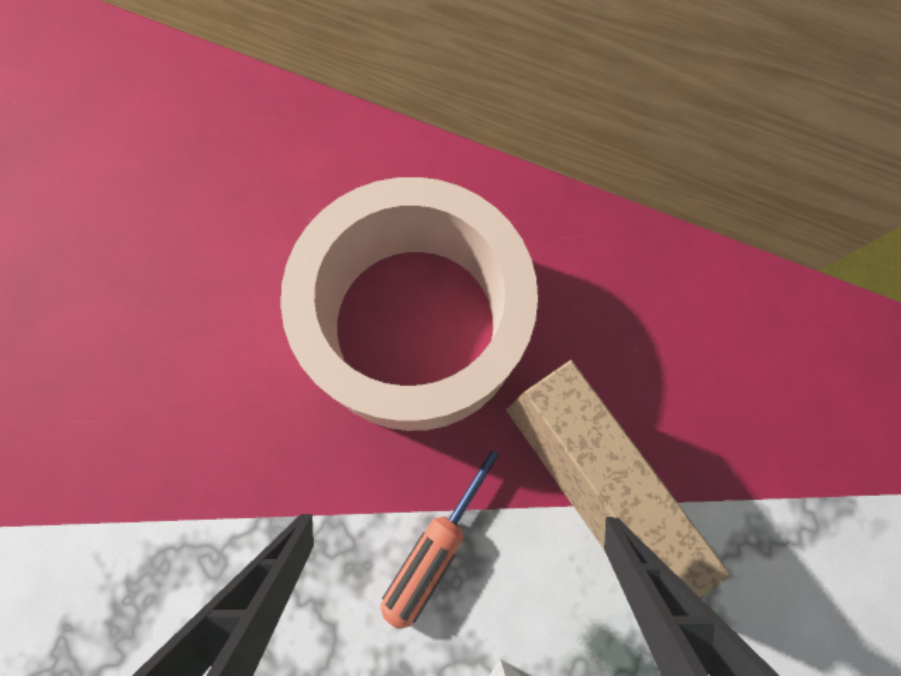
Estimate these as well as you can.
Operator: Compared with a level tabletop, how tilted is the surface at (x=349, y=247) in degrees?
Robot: about 90 deg
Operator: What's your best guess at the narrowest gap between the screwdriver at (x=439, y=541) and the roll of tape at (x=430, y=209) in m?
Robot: about 0.019 meters
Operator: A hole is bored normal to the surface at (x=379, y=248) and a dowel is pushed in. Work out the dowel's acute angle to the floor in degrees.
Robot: about 0 deg
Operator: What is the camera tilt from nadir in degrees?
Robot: about 14 deg
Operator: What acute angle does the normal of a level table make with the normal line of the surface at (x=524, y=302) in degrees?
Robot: about 0 deg
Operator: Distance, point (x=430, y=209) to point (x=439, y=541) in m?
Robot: about 0.138 meters
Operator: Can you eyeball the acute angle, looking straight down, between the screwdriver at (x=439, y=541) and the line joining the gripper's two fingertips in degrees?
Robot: about 58 deg
